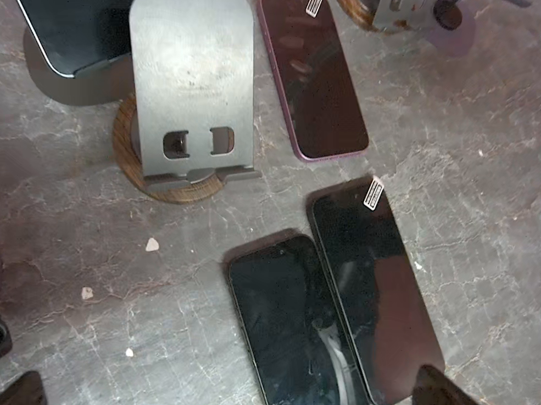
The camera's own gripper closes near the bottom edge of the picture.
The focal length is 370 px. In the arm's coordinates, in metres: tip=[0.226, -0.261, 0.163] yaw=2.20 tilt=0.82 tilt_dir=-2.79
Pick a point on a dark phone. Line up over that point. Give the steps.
Dark phone: at (316, 398)
Going straight down, the gripper lands at: (157, 343)
Error right in the picture ≈ 0.106 m
Error up in the picture ≈ -0.034 m
Picture right, in the arm's axes = (cos(yaw), sin(yaw)) = (cos(2.20), sin(2.20)) = (-0.589, 0.808)
Picture up, in the arm's axes = (-sin(yaw), cos(yaw)) = (-0.808, -0.589)
Move = error right × picture right + error up × picture up = 0.106 × (-0.589, 0.808) + (-0.034) × (-0.808, -0.589) = (-0.035, 0.106) m
New position = tip + move = (0.226, -0.261) + (-0.035, 0.106) = (0.191, -0.155) m
Length of the move = √((-0.035)² + 0.106²) = 0.112 m
Already lined up (within 0.02 m)? 0.112 ≥ 0.02, so no
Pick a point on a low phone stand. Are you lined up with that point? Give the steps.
Low phone stand: at (184, 135)
Going straight down, the gripper lands at: (157, 343)
Error right in the picture ≈ 0.003 m
Error up in the picture ≈ 0.109 m
Picture right, in the arm's axes = (cos(yaw), sin(yaw)) = (cos(2.20), sin(2.20)) = (-0.589, 0.808)
Picture up, in the arm's axes = (-sin(yaw), cos(yaw)) = (-0.808, -0.589)
Move = error right × picture right + error up × picture up = 0.003 × (-0.589, 0.808) + 0.109 × (-0.808, -0.589) = (-0.090, -0.062) m
New position = tip + move = (0.226, -0.261) + (-0.090, -0.062) = (0.136, -0.323) m
Length of the move = √((-0.090)² + (-0.062)²) = 0.109 m
Lined up (within 0.02 m)? 0.109 ≥ 0.02, so no
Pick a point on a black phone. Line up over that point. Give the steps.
Black phone: at (312, 73)
Going straight down, the gripper lands at: (157, 343)
Error right in the picture ≈ 0.119 m
Error up in the picture ≈ 0.198 m
Picture right, in the arm's axes = (cos(yaw), sin(yaw)) = (cos(2.20), sin(2.20)) = (-0.589, 0.808)
Picture up, in the arm's axes = (-sin(yaw), cos(yaw)) = (-0.808, -0.589)
Move = error right × picture right + error up × picture up = 0.119 × (-0.589, 0.808) + 0.198 × (-0.808, -0.589) = (-0.230, -0.020) m
New position = tip + move = (0.226, -0.261) + (-0.230, -0.020) = (-0.004, -0.281) m
Length of the move = √((-0.230)² + (-0.020)²) = 0.231 m
Already lined up (within 0.02 m)? 0.231 ≥ 0.02, so no
